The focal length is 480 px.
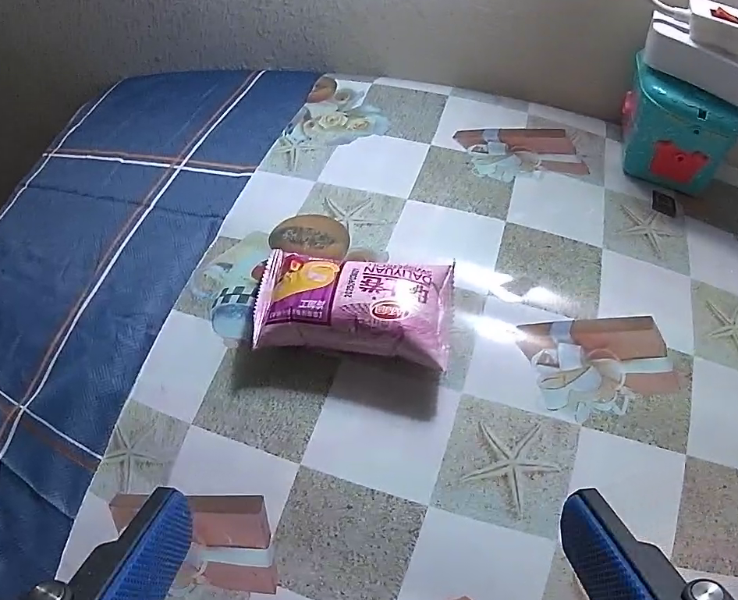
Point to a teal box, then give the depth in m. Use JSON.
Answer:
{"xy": [680, 137], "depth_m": 0.263}

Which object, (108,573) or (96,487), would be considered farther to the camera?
(96,487)

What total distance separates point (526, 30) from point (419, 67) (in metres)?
0.100

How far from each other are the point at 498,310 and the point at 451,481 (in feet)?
0.327

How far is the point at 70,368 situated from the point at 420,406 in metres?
0.223

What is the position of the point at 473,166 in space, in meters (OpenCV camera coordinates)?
(0.074, -0.096, 0.328)

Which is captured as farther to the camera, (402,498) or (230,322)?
(230,322)

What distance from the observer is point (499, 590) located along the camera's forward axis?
184 mm

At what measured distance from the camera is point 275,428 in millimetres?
235

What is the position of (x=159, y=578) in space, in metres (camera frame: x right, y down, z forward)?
(-0.046, 0.059, 0.084)

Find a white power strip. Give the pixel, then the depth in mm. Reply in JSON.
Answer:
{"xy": [727, 67], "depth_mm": 215}

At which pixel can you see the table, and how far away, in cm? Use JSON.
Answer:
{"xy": [376, 449], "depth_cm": 22.6}

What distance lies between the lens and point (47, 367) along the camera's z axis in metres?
0.269

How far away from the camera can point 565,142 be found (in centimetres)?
33.9

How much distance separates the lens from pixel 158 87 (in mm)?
442

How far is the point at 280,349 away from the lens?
0.260 m

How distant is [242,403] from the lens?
244 mm

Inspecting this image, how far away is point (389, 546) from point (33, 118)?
75.5 cm

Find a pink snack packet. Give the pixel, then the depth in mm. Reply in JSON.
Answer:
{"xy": [354, 313], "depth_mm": 229}

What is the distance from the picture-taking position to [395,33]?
0.361 meters

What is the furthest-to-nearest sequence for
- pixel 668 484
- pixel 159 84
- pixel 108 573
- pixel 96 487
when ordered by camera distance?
1. pixel 159 84
2. pixel 96 487
3. pixel 668 484
4. pixel 108 573
